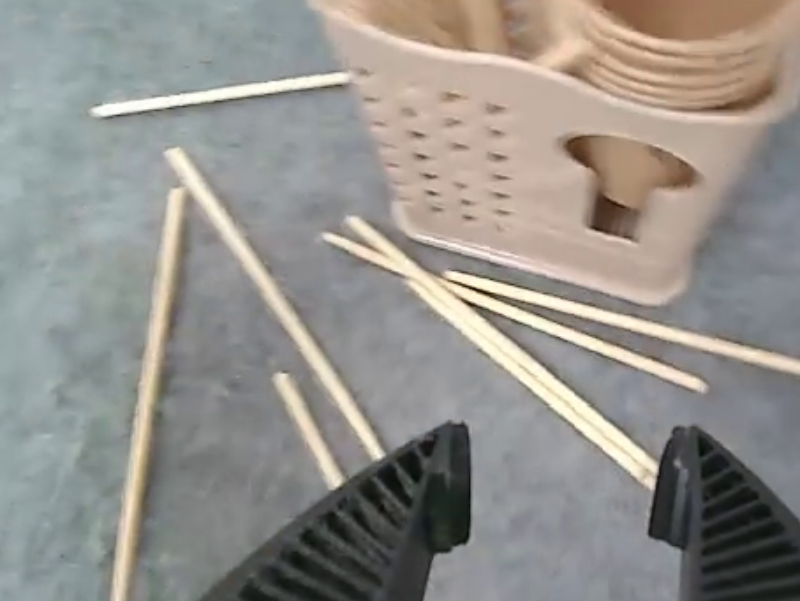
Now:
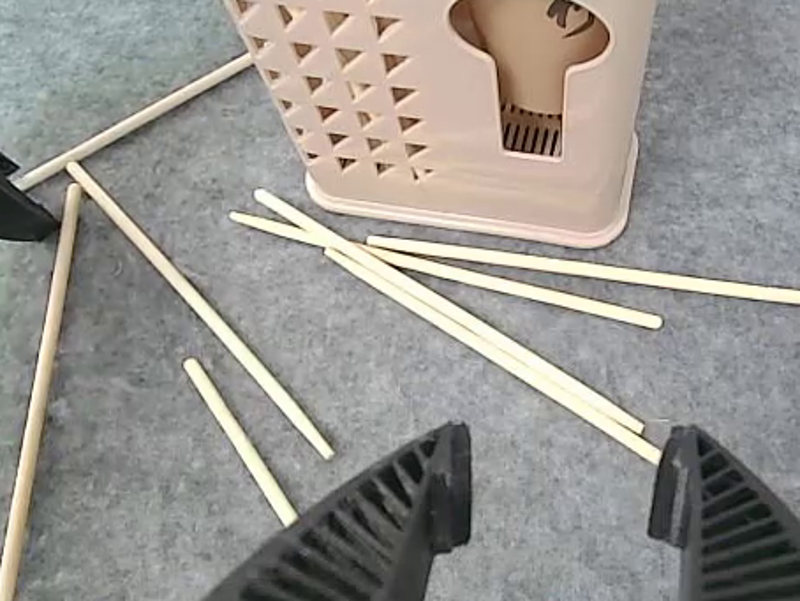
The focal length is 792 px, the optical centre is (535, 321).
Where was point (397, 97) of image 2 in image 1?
[494, 180]
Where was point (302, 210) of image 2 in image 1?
[389, 238]
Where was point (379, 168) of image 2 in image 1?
[467, 218]
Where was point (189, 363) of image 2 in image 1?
[279, 376]
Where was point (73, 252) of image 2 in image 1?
[178, 255]
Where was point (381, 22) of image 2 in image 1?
[494, 132]
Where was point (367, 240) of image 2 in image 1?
[446, 274]
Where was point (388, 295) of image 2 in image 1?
[460, 330]
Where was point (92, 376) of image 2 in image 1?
[196, 377]
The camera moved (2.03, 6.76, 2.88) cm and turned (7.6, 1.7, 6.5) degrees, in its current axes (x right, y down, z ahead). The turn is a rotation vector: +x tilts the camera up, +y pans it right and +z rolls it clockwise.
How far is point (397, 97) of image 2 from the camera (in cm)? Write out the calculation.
Match in image 1: (494, 180)
Lens distortion: small
With the camera's turn undone = (494, 180) rotated by (-7.6, -1.7, -6.5) degrees = (462, 293)
Parallax in y = 293 - 97 = 196 px
Pixels from centre = 293 - 321 = -28 px
Depth = (focal length · move down - pixels from centre · move ahead) / parallax = (792 · 6.76 - (-28) · 2.88) / 196 = (5353.92 - (-80.64)) / 196 = 5434.56 / 196 = 27.7 cm
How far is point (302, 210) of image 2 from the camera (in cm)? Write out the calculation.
Match in image 1: (389, 238)
Lens distortion: small
With the camera's turn undone = (389, 238) rotated by (-7.6, -1.7, -6.5) degrees = (363, 361)
Parallax in y = 361 - 210 = 151 px
Pixels from centre = 361 - 321 = 40 px
Depth = (focal length · move down - pixels from centre · move ahead) / parallax = (792 · 6.76 - 40 · 2.88) / 151 = (5353.92 - 115.2) / 151 = 5238.72 / 151 = 34.7 cm
